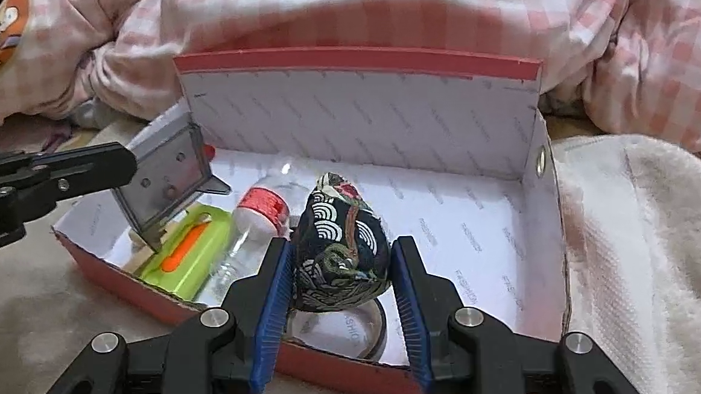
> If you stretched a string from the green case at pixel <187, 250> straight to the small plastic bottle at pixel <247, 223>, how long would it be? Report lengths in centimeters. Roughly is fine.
About 4 centimeters
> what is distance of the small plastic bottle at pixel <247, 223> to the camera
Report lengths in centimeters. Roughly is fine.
About 21 centimeters
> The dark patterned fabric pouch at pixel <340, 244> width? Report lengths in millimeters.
About 31 millimeters
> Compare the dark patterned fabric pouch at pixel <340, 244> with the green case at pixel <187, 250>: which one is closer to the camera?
The dark patterned fabric pouch
